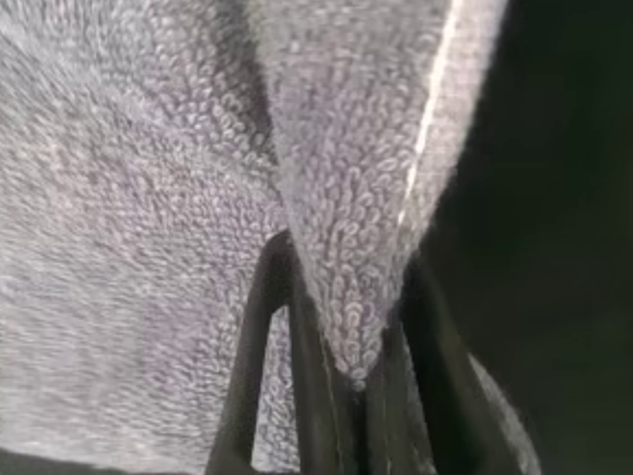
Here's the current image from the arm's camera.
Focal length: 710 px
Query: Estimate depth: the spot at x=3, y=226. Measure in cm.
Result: That's 17.5 centimetres.
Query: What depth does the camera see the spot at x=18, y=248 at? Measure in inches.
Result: Somewhere near 6.9 inches.
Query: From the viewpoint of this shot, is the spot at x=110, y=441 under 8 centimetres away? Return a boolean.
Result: False
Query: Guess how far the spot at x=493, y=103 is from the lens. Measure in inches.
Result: Close to 6.2 inches.
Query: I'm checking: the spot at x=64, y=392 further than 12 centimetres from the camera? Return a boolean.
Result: True
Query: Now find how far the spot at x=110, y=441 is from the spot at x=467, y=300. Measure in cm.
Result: Around 10.3 centimetres, point to point.
